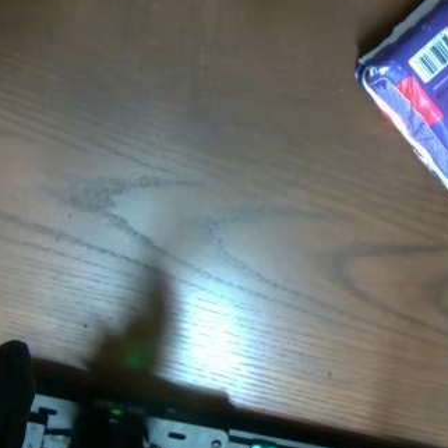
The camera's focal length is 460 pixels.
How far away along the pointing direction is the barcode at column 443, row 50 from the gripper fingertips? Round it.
Roughly 9 inches ahead of the tips.
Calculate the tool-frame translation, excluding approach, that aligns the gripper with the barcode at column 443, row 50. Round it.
Shift it 5 inches to the right and 1 inch up.
